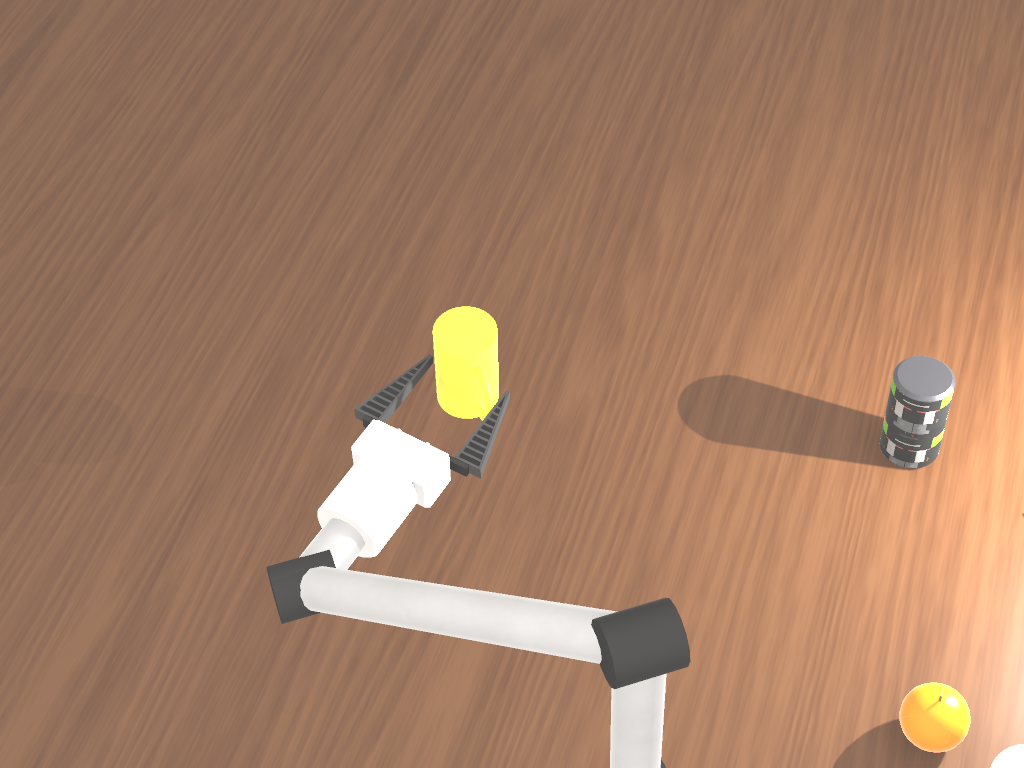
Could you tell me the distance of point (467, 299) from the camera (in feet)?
7.037

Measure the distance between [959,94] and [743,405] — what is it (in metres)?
0.644

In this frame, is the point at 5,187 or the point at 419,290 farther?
the point at 5,187

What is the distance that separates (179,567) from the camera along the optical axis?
6.206ft

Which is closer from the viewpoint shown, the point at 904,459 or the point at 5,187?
the point at 904,459

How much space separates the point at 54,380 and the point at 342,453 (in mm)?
371

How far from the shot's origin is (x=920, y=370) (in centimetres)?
188.4

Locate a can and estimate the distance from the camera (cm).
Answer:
(917, 411), 187.4 cm

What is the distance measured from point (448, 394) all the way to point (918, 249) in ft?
2.246

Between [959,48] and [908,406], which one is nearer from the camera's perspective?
[908,406]

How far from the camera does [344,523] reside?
1701 mm

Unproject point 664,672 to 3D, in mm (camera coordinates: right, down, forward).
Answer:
(120, 227, 1378)

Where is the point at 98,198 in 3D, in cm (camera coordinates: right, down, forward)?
(-54.0, -24.2, 228.7)

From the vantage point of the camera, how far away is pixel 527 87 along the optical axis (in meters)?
2.410

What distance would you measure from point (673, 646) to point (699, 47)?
1293mm

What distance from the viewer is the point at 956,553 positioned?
187.3 cm

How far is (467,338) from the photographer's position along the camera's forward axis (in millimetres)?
1805

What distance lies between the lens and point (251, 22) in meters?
2.526
